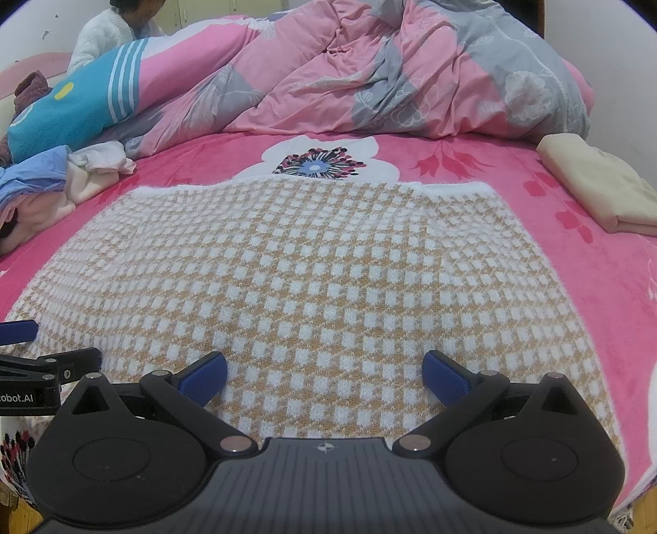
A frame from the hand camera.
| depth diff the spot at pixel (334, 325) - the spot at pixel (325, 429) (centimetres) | 2.7 |
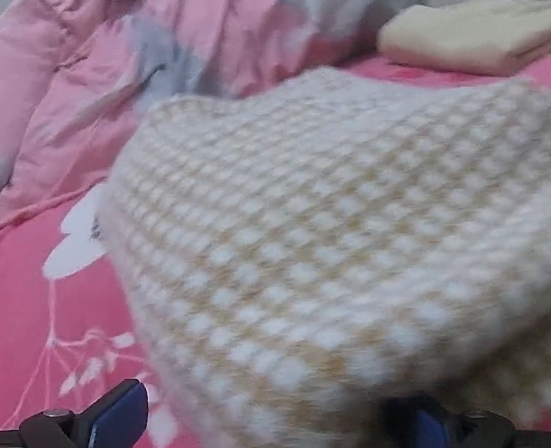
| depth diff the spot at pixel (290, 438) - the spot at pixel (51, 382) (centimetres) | -14.6 |
